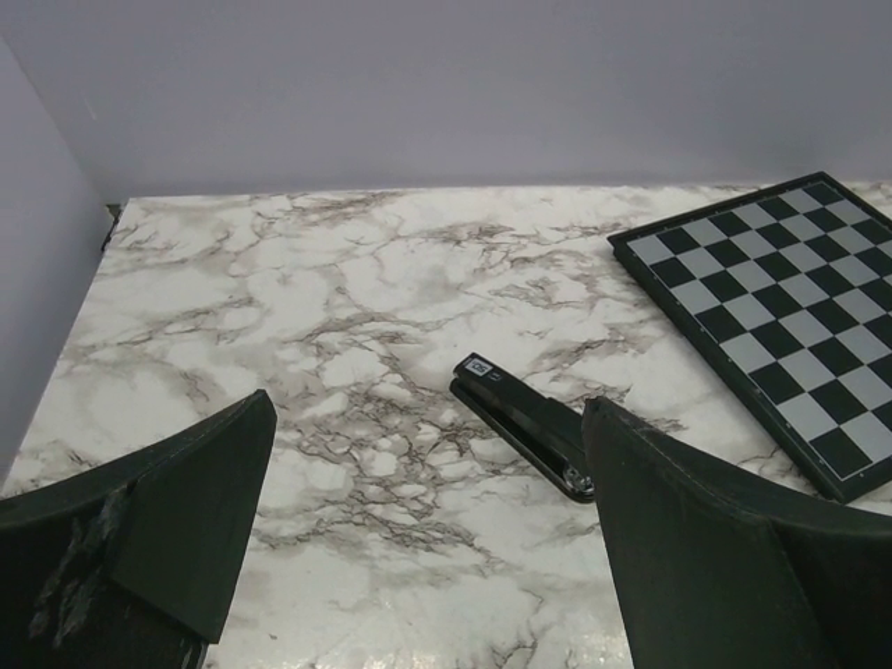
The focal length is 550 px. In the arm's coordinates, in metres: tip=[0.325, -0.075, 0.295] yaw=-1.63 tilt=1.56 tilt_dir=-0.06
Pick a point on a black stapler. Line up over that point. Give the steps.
Black stapler: pixel (540, 425)
Spot straight below the gripper: (428, 632)
Error right in the image ≈ 0.080 m
Error up in the image ≈ 0.130 m
Image right, in the arm's axes = (cos(yaw), sin(yaw)) = (cos(-1.63), sin(-1.63)) = (-0.059, -0.998)
Image up, in the arm's axes = (-sin(yaw), cos(yaw)) = (0.998, -0.059)
Move = error right * image right + error up * image up = 0.080 * (-0.059, -0.998) + 0.130 * (0.998, -0.059) = (0.125, -0.088) m
Goal = tip + move = (0.325, -0.075) + (0.125, -0.088) = (0.450, -0.163) m
Distance to move = sqrt(0.125^2 + (-0.088)^2) = 0.153 m
Lined up to begin with (within 0.02 m)? 0.153 >= 0.02, so no
